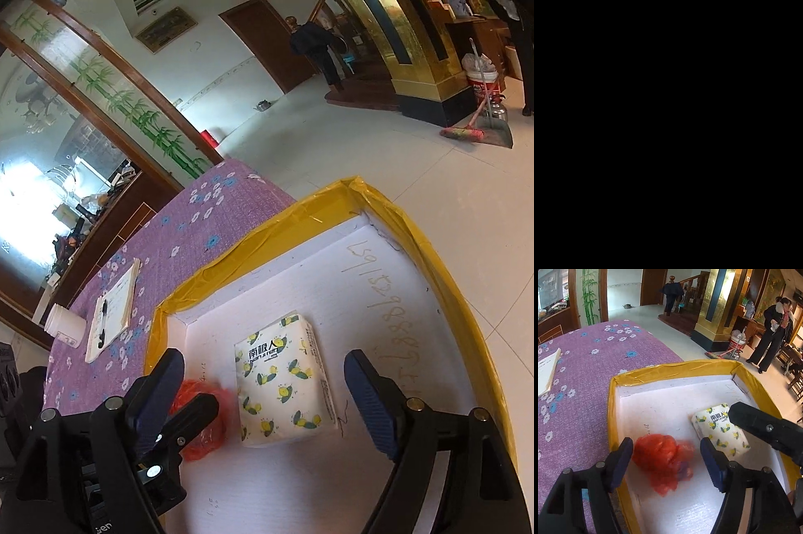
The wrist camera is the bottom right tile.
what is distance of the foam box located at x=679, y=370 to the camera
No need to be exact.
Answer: roughly 18 cm
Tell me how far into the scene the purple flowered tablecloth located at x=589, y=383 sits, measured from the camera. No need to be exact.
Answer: roughly 20 cm
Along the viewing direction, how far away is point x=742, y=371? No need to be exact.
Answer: roughly 20 cm
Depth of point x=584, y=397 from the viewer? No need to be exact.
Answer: roughly 18 cm
